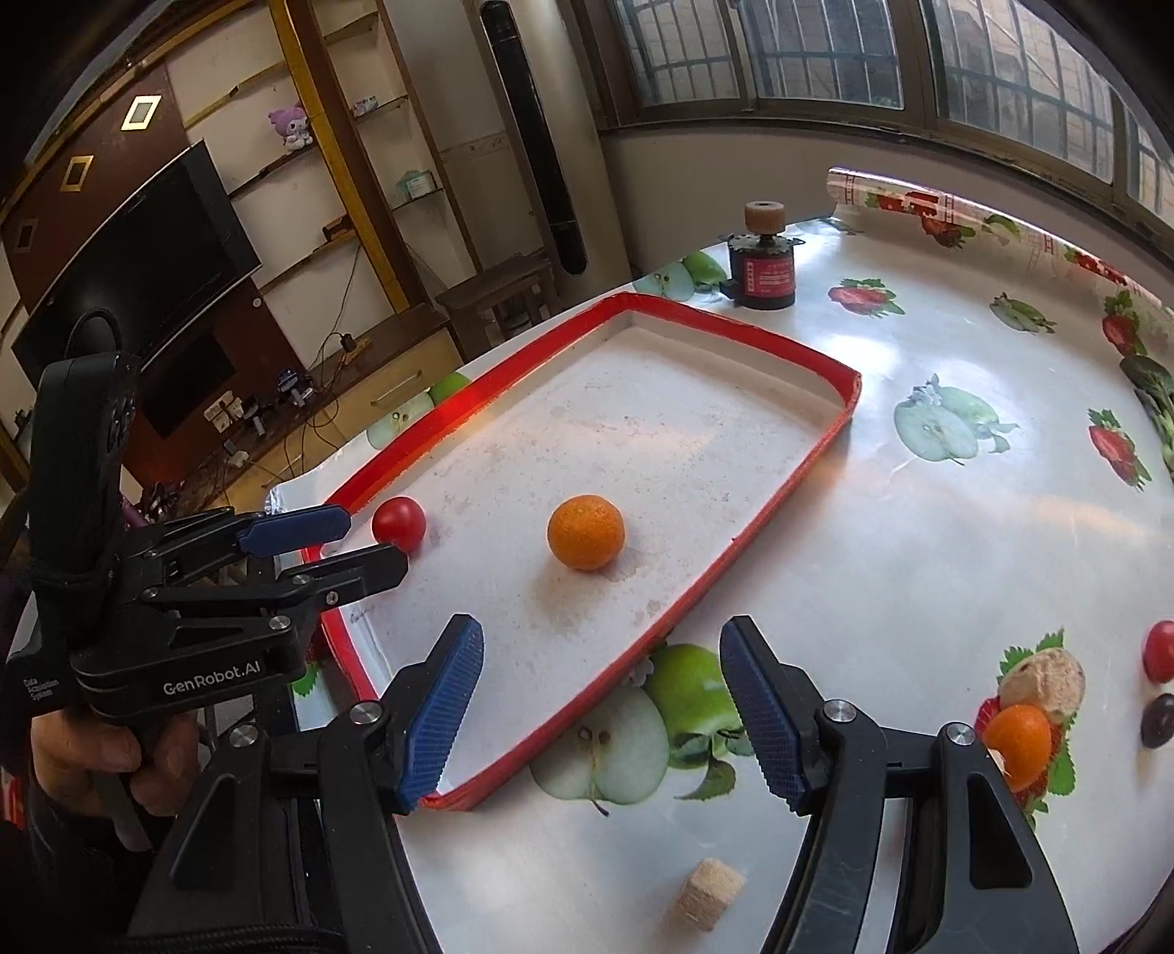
**in the image, relative to the red tomato @ (x=401, y=525), is the tray @ (x=687, y=415) left or right?**
right

**Which side is the red tomato @ (x=401, y=525) on compared to the orange @ (x=585, y=531) in the image, right or left?**
left

**Please say whether the orange @ (x=585, y=531) is narrow enough for gripper fingers that open to 0.07 metres. Write 1 for yes and 0 for no.**
1

